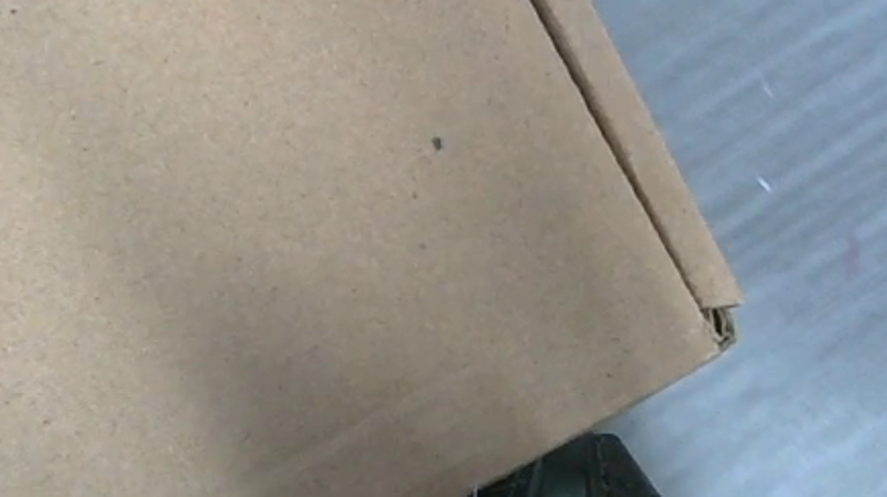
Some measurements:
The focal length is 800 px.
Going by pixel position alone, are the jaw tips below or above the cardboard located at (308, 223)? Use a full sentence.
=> In the image, the jaw tips are below the cardboard located at (308, 223).
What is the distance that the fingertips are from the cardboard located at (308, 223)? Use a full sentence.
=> The cardboard located at (308, 223) is located 66 mm from the end effector's fingertips.
